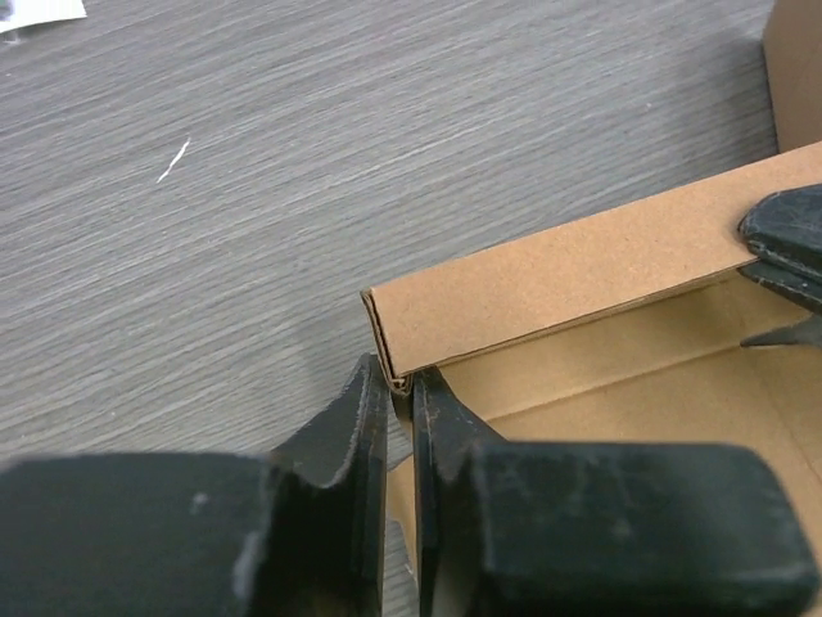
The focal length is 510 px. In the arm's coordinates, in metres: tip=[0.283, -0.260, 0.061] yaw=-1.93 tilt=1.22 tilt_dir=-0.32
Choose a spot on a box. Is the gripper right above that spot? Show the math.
Box: pixel (523, 333)
Where the gripper would land: (400, 373)
Offset right in the image ≈ 0.031 m
Offset up in the image ≈ 0.000 m
Image right, in the arm's axes = (cos(yaw), sin(yaw)) = (cos(-1.93), sin(-1.93)) = (-0.352, -0.936)
Image up, in the arm's axes = (-sin(yaw), cos(yaw)) = (0.936, -0.352)
Move = offset right × image right + offset up × image up = 0.031 × (-0.352, -0.936) + 0.000 × (0.936, -0.352) = (-0.011, -0.029) m
New position = tip + move = (0.283, -0.260) + (-0.011, -0.029) = (0.272, -0.289) m
Length of the move = √((-0.011)² + (-0.029)²) = 0.031 m
Lined up (within 0.02 m)? 0.031 ≥ 0.02, so no
